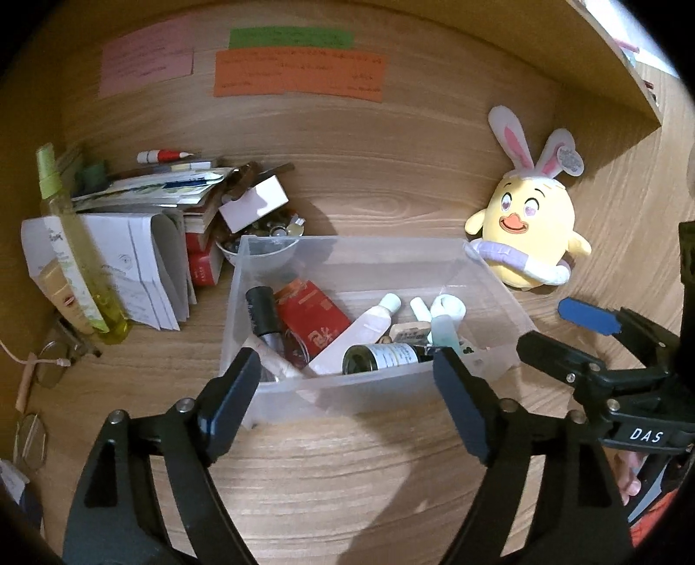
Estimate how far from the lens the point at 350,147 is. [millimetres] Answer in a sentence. It's about 318 millimetres away.
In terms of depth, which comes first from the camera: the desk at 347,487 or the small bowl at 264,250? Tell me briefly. the desk
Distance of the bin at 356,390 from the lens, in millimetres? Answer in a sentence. I'd estimate 167 millimetres.
